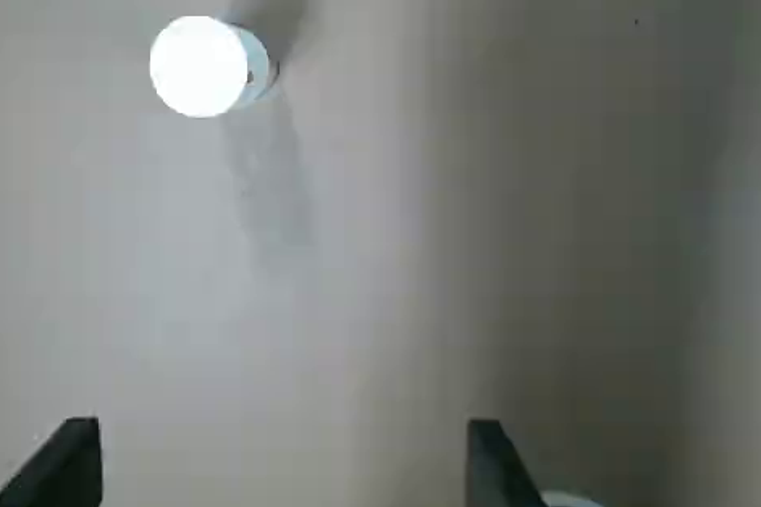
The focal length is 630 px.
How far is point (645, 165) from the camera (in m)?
0.559
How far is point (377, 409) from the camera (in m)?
0.624
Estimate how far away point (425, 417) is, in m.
0.625
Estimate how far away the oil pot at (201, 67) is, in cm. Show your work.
Physical size ≈ 5.8 cm
Opposite edges: (214, 18), (214, 117)
Apparent size = 117 - 18 = 99 px
Distance = focal length * physical size / apparent size = 630 * 5.8 / 99 = 36.9 cm
